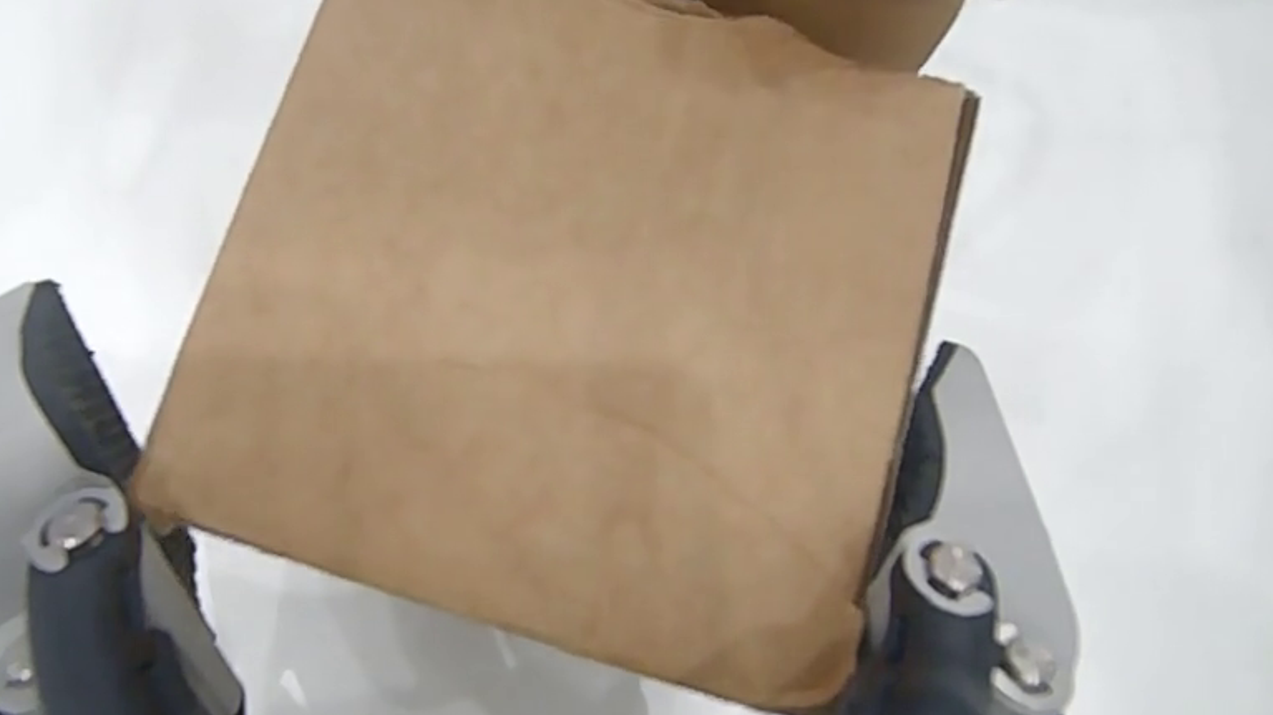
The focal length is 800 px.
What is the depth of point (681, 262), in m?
0.10
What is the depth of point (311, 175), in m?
0.10
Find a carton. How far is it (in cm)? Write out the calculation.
Pixel: (561, 322)
Edges: (268, 138), (919, 346)
Size in pixels = √((919 - 268)² + (346 - 138)²) = 683 px
Physical size ≈ 8.4 cm
Distance from the camera = focal length × physical size / size in pixels = 800 × 8.4 / 683 = 9.8 cm
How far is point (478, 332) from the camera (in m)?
0.09
